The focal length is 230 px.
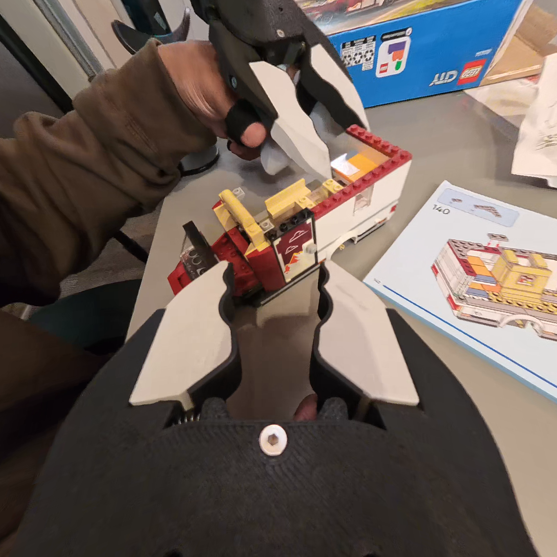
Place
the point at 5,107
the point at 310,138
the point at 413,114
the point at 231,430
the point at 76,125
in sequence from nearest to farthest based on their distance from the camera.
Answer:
the point at 231,430
the point at 310,138
the point at 76,125
the point at 413,114
the point at 5,107

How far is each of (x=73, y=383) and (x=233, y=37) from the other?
1.021 ft

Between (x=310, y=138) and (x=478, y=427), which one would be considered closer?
(x=478, y=427)

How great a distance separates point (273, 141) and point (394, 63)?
7.42 inches

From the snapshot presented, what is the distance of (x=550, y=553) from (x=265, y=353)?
0.161 metres

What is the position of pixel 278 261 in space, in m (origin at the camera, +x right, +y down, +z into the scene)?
(0.000, -0.011, 0.155)

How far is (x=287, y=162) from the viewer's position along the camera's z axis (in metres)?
0.188

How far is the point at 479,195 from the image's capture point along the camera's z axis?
7.78 inches

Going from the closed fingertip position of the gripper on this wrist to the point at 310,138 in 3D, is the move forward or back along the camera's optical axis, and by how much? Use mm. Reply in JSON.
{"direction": "forward", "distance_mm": 19}

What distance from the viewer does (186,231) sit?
0.165 meters

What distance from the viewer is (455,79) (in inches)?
10.33

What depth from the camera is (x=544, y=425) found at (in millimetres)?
124

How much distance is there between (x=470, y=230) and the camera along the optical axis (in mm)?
184

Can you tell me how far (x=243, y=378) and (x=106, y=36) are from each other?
3.761 metres

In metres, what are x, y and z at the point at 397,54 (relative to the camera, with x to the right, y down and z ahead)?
(0.125, -0.234, 0.245)

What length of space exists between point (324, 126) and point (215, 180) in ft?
0.449

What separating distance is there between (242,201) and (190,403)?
0.737 feet

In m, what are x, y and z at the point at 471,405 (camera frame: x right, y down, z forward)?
(0.050, 0.033, 0.060)

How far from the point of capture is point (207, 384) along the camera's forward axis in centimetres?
6.6

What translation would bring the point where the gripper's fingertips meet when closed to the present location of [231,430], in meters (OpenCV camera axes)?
(-0.009, 0.042, -0.093)

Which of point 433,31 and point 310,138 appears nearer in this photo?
point 310,138

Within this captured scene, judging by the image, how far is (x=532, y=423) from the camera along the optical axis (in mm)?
126

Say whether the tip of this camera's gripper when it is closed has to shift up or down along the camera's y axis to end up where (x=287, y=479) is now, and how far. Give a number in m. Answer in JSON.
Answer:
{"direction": "down", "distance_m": 0.046}

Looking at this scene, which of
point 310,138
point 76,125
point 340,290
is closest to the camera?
point 340,290

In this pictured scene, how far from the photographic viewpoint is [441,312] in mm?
158

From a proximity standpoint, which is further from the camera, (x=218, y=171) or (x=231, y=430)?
(x=218, y=171)

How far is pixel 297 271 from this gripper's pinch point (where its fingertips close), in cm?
3.7
